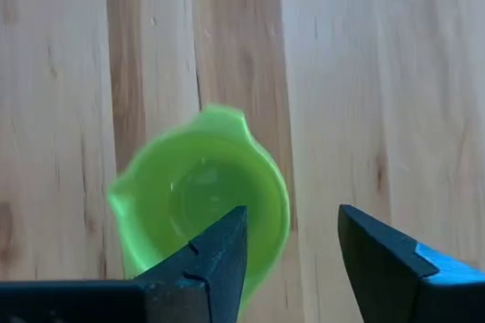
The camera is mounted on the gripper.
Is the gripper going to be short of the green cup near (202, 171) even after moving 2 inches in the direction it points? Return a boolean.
false
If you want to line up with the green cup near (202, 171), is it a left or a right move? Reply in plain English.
Should be left.
